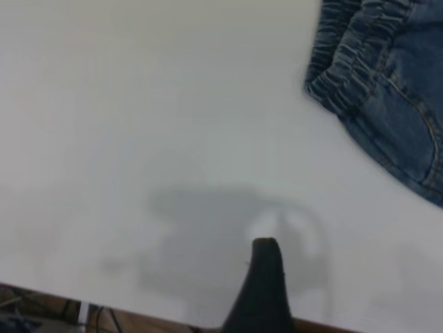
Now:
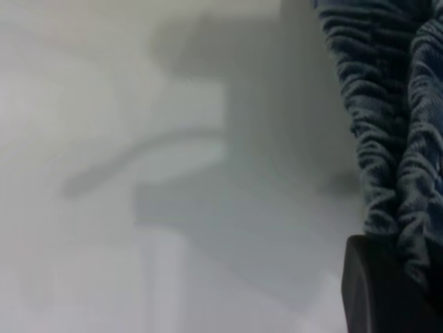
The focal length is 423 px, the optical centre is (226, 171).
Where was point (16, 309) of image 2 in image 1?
[161, 142]
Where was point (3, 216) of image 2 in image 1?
[166, 92]
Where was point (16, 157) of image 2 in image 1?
[179, 64]
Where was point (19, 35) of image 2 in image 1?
[190, 11]
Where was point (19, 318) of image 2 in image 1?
[162, 148]
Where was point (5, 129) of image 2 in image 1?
[177, 50]
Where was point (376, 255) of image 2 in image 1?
on the gripper
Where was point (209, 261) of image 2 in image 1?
[269, 131]
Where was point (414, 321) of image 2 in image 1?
on the gripper
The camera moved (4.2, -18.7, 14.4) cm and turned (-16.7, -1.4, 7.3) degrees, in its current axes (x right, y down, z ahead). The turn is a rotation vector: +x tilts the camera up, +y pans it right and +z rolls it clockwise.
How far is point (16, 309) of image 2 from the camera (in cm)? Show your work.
In image 1: (161, 142)
Lens distortion: small
Without the rotation = (161, 142) rotated by (16.7, 1.4, -7.3) degrees = (156, 21)
Disparity in y = 21 - 309 = -288 px
Pixels from centre = 21 - 171 = -150 px
Depth = (focal length · move down - pixels from centre · move ahead) / disparity = (423 · (-18.7) - (-150) · 14.4) / (-288) = (-7910.1 - (-2160)) / (-288) = -5750.1 / (-288) = 20.0 cm
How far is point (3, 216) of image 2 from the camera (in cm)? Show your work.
In image 1: (166, 92)
Lens distortion: small
Without the rotation = (166, 92) rotated by (16.7, 1.4, -7.3) degrees = (152, -37)
Disparity in y = -37 - 216 = -253 px
Pixels from centre = -37 - 171 = -208 px
Depth = (focal length · move down - pixels from centre · move ahead) / disparity = (423 · (-18.7) - (-208) · 14.4) / (-253) = (-7910.1 - (-2995.2)) / (-253) = -4914.9 / (-253) = 19.4 cm
